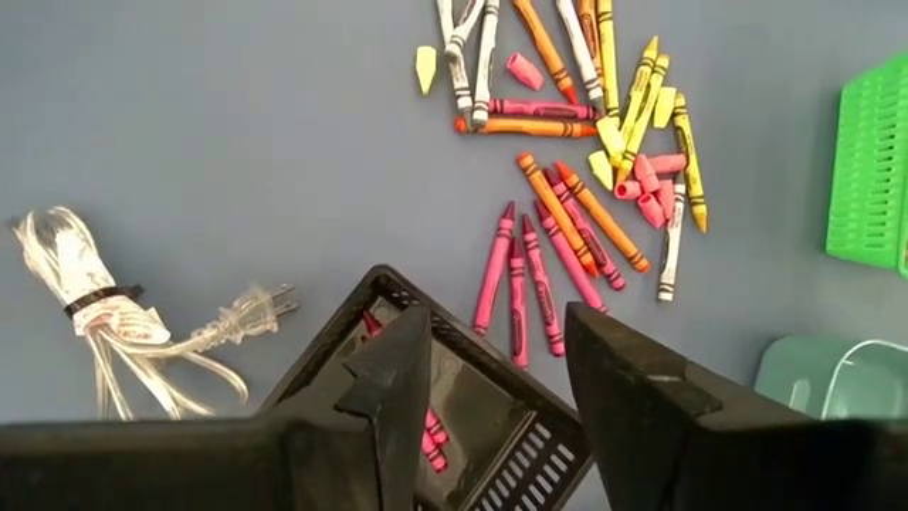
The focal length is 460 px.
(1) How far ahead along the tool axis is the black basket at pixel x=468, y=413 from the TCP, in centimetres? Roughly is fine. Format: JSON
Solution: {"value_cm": 13}
